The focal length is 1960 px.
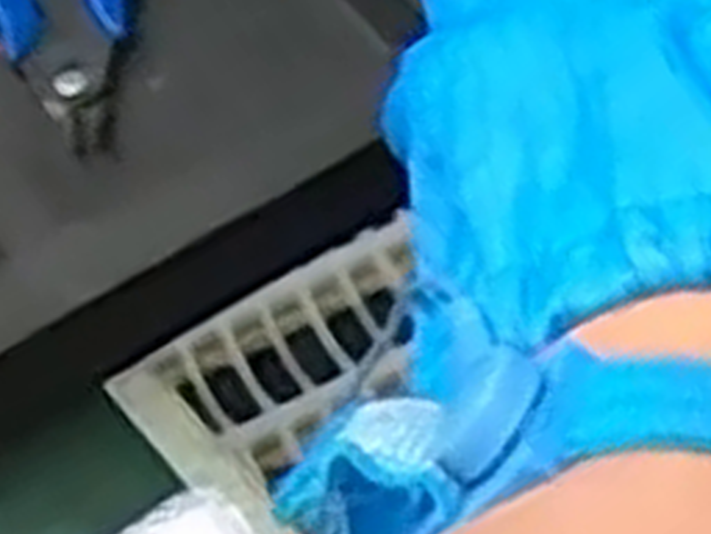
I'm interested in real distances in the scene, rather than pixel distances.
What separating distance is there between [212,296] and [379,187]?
0.047m

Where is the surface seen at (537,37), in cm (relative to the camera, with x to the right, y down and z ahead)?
(2.6, -3.3, 27.7)

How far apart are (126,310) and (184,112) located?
2.38 inches

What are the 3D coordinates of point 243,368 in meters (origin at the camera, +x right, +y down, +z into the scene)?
(-0.026, 0.024, 0.466)

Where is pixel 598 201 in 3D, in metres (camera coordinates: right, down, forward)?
(0.031, -0.008, 0.247)

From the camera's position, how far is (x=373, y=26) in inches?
18.61

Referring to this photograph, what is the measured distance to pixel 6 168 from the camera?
44.2 centimetres

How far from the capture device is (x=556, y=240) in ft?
0.817

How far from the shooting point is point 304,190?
44.0cm

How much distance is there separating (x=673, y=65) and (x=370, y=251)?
21.6 cm

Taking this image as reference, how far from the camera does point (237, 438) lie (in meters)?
0.435

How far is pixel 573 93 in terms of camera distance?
259 mm

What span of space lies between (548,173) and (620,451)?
0.053 meters

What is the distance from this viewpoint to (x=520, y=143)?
0.262 m

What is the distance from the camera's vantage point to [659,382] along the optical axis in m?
0.223

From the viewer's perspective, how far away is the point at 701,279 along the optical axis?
236 millimetres
